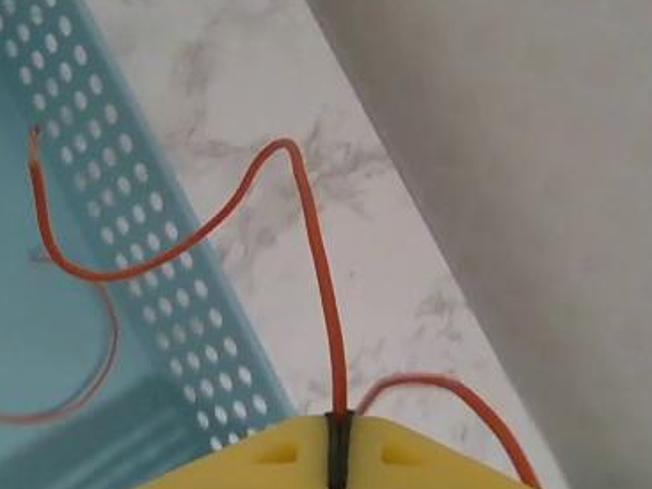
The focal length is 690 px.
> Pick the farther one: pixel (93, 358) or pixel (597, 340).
pixel (597, 340)
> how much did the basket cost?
can't tell from the photo
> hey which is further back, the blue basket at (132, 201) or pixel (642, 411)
pixel (642, 411)
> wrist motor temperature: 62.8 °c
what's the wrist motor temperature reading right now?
62.8 °c
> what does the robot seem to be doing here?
handling a wire
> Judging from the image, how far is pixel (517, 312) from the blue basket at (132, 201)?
39.8 centimeters
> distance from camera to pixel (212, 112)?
44.6 centimeters
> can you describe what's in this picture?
a yellow gripper holds a thin red-orange wire over a white marbled surface, next to a blue plastic basket with rows of holes.
